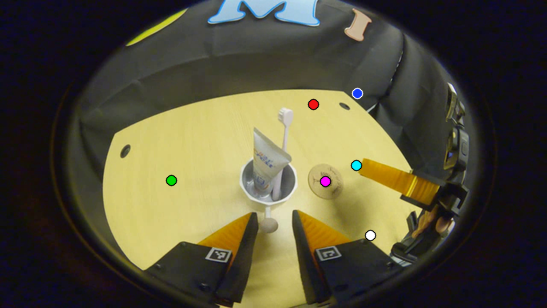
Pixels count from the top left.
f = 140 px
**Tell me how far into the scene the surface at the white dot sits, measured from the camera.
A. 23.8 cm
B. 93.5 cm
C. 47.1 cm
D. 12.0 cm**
A. 23.8 cm

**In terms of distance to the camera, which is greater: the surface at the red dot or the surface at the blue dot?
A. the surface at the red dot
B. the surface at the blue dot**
B. the surface at the blue dot

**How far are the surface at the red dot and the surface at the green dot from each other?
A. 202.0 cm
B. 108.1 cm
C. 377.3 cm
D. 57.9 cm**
D. 57.9 cm

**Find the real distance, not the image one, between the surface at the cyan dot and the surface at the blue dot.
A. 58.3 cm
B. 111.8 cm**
A. 58.3 cm

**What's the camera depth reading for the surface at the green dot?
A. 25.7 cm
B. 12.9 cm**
A. 25.7 cm

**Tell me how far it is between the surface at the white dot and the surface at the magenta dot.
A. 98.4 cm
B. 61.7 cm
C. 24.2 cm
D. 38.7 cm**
C. 24.2 cm

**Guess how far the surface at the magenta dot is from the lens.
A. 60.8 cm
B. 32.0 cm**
B. 32.0 cm

